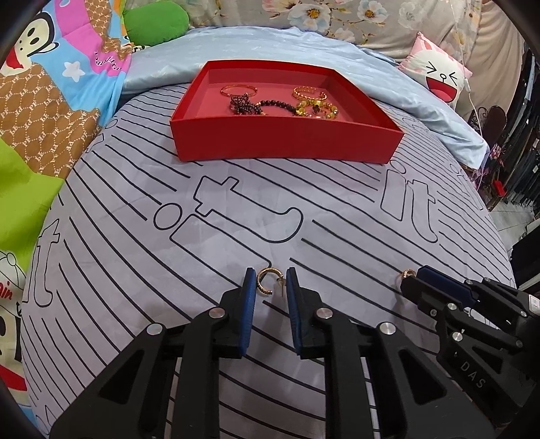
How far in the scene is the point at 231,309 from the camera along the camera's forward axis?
8.4cm

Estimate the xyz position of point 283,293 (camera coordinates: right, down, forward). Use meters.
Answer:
(0.009, 0.049, 0.132)

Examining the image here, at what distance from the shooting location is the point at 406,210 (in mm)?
184

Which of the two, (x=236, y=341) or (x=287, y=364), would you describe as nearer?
(x=236, y=341)

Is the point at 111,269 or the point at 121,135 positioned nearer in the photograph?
the point at 111,269

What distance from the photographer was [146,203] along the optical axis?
0.522 ft

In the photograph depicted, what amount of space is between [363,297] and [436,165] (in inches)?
10.75

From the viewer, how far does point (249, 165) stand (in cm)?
19.3

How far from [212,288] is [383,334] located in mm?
105

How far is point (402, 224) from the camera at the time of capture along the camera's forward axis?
0.568 feet

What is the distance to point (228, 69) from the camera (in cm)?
29.7

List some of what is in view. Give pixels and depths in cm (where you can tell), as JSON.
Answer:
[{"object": "light blue blanket", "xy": [388, 88], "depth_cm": 36.7}, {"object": "pink cushion", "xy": [439, 74]}, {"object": "open red box", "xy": [287, 144], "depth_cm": 18.7}, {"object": "grey sheet", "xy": [236, 209], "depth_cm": 16.4}, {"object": "small gold hoop earring", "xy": [259, 280]}]

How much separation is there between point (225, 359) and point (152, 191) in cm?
15.0

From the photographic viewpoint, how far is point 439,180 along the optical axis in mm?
227

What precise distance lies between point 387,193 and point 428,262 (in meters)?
0.084

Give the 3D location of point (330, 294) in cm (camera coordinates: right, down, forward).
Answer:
(4.2, 5.2, 13.3)

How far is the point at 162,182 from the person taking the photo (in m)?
0.174

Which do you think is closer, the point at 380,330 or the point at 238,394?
the point at 380,330
